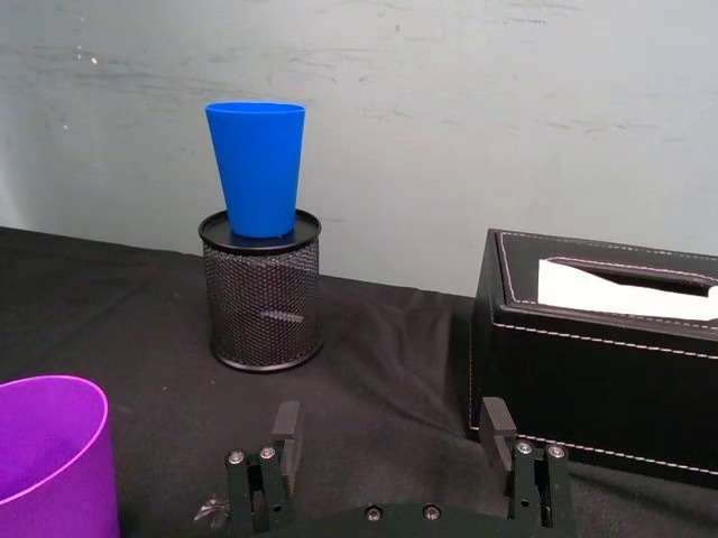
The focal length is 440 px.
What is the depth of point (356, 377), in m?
0.316
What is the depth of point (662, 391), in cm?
22.3
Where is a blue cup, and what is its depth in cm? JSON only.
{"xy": [255, 135], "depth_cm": 25.8}
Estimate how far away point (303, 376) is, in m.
0.315
